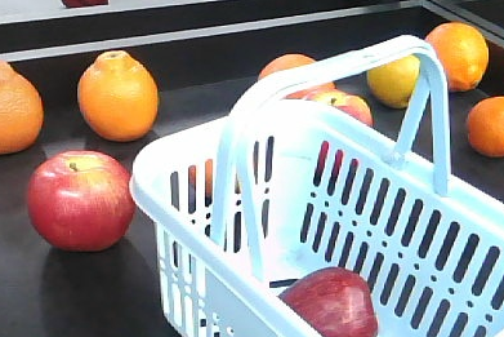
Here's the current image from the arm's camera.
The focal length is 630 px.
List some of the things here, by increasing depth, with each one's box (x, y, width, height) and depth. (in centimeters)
- red apple: [27, 150, 108, 102]; 54.2 cm
- red apple: [304, 89, 69, 38]; 68.1 cm
- orange fruit: [77, 50, 82, 92]; 69.5 cm
- orange fruit: [258, 53, 77, 46]; 76.2 cm
- orange fruit: [425, 22, 64, 70]; 85.9 cm

